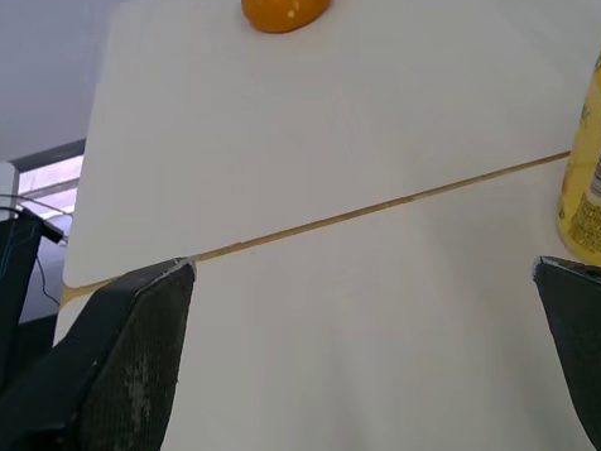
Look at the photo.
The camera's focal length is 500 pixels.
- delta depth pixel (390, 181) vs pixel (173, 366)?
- 0.220 meters.
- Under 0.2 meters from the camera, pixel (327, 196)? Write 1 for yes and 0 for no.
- 0
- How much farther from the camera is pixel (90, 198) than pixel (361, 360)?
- 0.127 meters.
